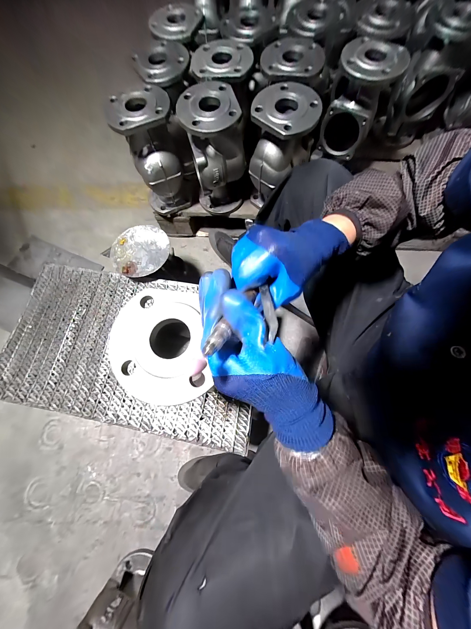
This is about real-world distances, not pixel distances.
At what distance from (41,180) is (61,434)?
135.3 centimetres

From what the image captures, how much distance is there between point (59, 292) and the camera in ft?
2.01

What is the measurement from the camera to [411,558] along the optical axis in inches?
6.67

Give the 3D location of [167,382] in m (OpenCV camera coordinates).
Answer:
(-0.084, 0.083, 0.254)

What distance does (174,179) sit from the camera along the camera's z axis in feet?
2.06

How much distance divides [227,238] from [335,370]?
1.991 ft

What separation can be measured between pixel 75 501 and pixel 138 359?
72.4cm

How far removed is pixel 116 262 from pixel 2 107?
1059 millimetres

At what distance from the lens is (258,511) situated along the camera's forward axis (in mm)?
258

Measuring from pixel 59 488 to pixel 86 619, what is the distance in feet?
1.10

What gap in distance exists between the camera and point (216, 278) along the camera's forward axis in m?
0.21

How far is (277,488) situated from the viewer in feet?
0.90

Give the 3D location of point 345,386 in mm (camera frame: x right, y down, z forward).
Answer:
(182, 118, 344)

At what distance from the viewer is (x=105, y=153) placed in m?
0.97

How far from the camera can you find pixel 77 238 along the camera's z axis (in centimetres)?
86.9

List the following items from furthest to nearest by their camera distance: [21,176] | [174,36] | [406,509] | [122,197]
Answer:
[21,176]
[122,197]
[174,36]
[406,509]

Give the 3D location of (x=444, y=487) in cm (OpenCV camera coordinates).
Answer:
(14.5, 12.0, 14.4)

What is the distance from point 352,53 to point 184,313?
0.75 m

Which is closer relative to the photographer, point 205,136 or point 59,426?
point 205,136

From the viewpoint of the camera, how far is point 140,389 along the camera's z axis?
9.95 inches

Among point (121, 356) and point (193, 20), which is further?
point (193, 20)

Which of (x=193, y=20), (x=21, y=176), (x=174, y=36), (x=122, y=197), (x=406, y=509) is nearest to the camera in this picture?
(x=406, y=509)

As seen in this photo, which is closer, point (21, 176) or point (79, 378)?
point (79, 378)
